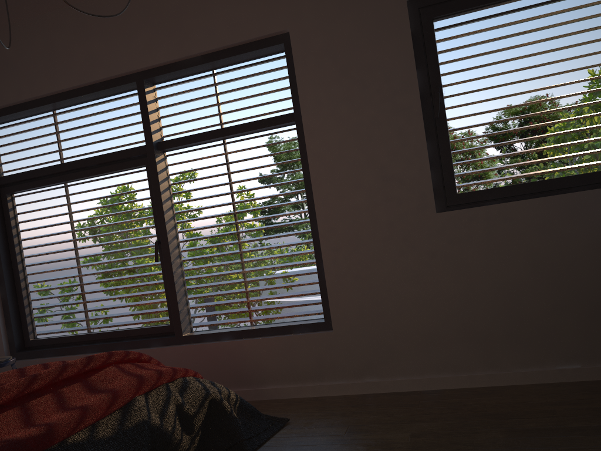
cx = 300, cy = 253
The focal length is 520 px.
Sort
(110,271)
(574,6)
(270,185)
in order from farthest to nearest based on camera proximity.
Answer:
1. (110,271)
2. (270,185)
3. (574,6)

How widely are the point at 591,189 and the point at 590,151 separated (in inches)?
9.1

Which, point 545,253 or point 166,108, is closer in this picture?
point 545,253

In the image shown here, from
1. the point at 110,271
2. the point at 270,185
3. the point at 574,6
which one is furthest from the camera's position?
the point at 110,271

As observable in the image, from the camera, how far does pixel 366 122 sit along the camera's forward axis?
319 cm

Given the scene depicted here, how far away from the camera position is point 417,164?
3121 mm

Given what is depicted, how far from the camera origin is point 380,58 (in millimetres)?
3139

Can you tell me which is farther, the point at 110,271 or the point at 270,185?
the point at 110,271

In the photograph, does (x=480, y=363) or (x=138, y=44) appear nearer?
(x=480, y=363)

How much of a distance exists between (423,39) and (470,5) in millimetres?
316

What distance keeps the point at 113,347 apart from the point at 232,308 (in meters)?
0.96

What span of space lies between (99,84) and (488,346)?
10.4 ft

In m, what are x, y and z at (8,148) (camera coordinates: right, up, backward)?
(-2.32, 0.84, -4.13)

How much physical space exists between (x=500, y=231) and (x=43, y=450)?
2521 millimetres

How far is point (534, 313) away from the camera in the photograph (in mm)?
2998

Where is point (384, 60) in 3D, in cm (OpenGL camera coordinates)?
(50, 117, -313)

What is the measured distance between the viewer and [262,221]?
3.60 meters

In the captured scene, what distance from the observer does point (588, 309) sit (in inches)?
115

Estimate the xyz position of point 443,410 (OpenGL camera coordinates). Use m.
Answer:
(0.77, -0.84, -2.80)

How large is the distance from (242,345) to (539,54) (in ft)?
8.32

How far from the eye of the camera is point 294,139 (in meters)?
3.50

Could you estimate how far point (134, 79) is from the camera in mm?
3653

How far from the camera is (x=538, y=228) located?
296 cm
